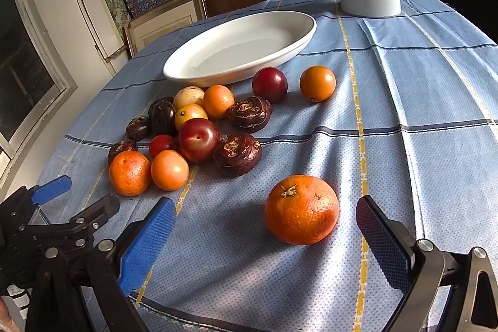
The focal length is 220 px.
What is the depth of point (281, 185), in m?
0.131
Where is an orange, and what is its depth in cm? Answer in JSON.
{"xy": [302, 206], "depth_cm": 11.9}
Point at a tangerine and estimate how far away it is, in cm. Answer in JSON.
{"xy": [169, 165], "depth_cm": 17.9}
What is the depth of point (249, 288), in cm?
11.7
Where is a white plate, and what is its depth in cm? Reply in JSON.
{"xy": [227, 54], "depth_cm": 37.3}
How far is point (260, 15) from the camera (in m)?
0.416
